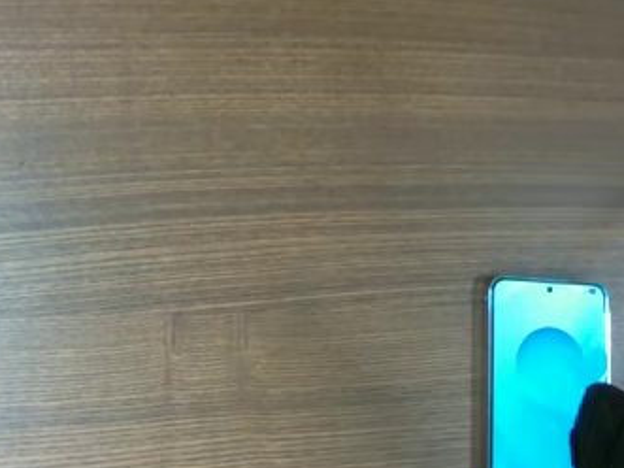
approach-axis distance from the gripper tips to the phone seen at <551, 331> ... 19.7 cm
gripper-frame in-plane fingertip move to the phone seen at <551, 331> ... Right 14.7 cm; down 13.7 cm
